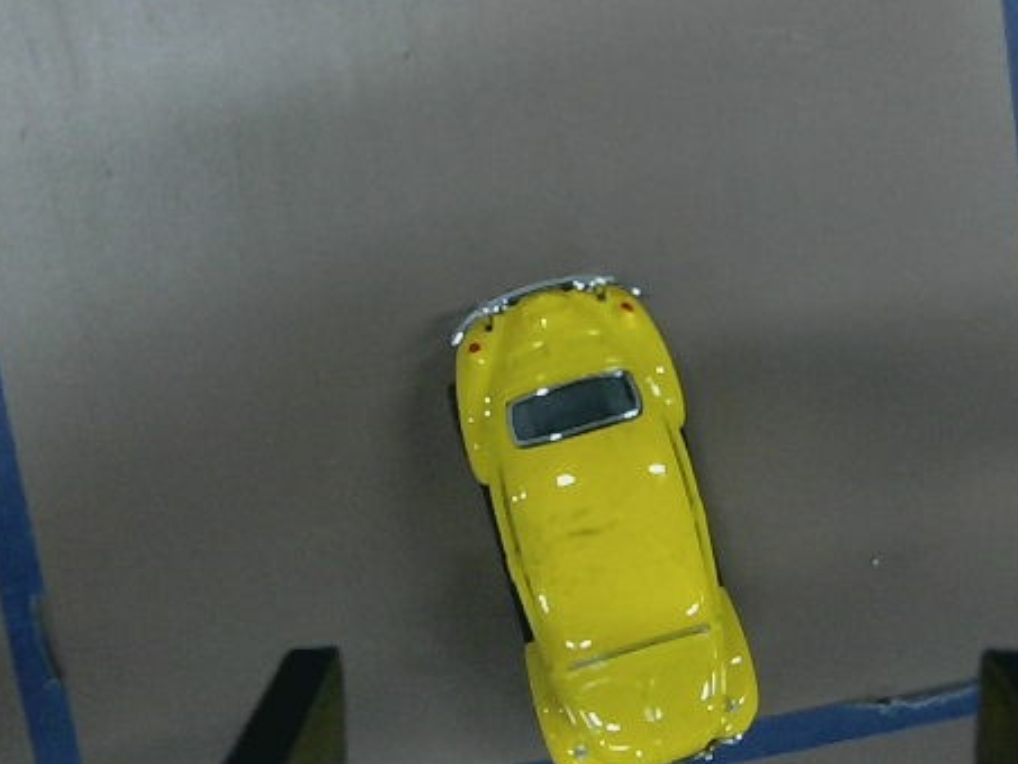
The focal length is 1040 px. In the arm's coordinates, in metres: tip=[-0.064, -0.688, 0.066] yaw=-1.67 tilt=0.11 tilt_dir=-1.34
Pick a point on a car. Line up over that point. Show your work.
Car: pixel (601, 524)
Going straight down, the gripper lands at: (613, 582)
Error right in the image ≈ -0.002 m
Error up in the image ≈ 0.012 m
Image right, in the arm's axes = (cos(yaw), sin(yaw)) = (cos(-1.67), sin(-1.67)) = (-0.099, -0.995)
Image up, in the arm's axes = (-sin(yaw), cos(yaw)) = (0.995, -0.099)
Move = error right * image right + error up * image up = -0.002 * (-0.099, -0.995) + 0.012 * (0.995, -0.099) = (0.012, 0.001) m
Target = tip + move = (-0.064, -0.688) + (0.012, 0.001) = (-0.052, -0.687) m
Length of the move = sqrt(0.012^2 + 0.001^2) = 0.012 m
Lined up to begin with (within 0.02 m)? 0.012 < 0.02, so yes
